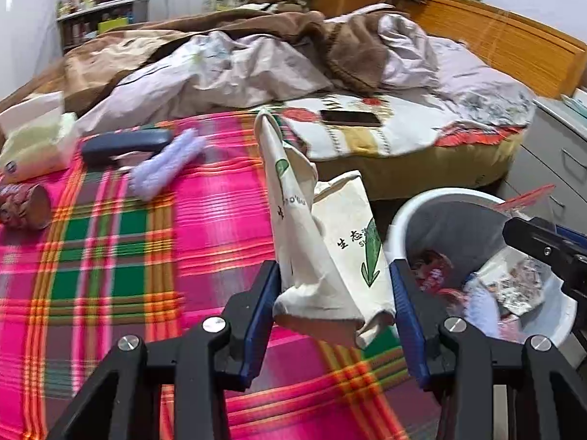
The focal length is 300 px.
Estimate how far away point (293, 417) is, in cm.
15.7
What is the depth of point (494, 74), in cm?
97.6
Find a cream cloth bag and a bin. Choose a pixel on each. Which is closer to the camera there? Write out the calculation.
Cream cloth bag: pixel (336, 282), depth ≈ 9.5 cm
Bin: pixel (452, 220), depth ≈ 38.9 cm
Comparison: 9.5 < 38.9
Closer: cream cloth bag
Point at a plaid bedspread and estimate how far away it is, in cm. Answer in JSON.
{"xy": [303, 420], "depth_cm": 15.7}
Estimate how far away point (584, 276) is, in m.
0.091
